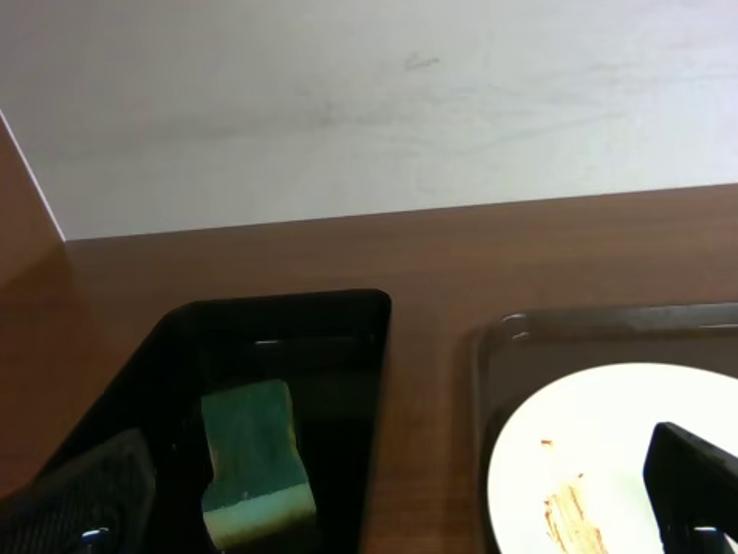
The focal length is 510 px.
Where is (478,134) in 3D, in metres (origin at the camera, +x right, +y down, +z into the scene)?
(0.125, -0.162, 0.566)

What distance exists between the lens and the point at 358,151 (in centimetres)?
59.7

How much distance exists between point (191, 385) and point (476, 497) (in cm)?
23.5

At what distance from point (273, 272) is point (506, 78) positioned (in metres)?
0.323

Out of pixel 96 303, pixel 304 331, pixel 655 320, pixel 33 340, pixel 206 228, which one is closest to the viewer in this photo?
pixel 655 320

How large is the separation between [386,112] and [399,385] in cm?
33.9

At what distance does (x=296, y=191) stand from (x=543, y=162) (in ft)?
0.982

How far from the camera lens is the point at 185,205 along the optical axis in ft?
2.191

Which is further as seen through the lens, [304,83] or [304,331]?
[304,83]

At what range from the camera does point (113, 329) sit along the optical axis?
0.491m

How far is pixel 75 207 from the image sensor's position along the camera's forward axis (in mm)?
692

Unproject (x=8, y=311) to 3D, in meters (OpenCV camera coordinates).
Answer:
(-0.387, 0.037, 0.564)

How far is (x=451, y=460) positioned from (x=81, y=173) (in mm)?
607

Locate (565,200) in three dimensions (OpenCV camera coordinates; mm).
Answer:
(230, -89, 575)

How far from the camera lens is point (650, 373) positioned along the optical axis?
0.966ft

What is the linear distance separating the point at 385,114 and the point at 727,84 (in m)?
0.366

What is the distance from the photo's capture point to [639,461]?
0.865 ft

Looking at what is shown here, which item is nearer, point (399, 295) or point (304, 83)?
point (399, 295)

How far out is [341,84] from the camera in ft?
1.837

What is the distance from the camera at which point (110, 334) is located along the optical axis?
0.484 metres

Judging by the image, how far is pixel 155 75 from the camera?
586mm

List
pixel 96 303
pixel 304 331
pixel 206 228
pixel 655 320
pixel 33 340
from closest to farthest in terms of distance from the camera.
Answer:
pixel 655 320
pixel 304 331
pixel 33 340
pixel 96 303
pixel 206 228

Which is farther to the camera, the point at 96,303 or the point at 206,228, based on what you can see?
the point at 206,228
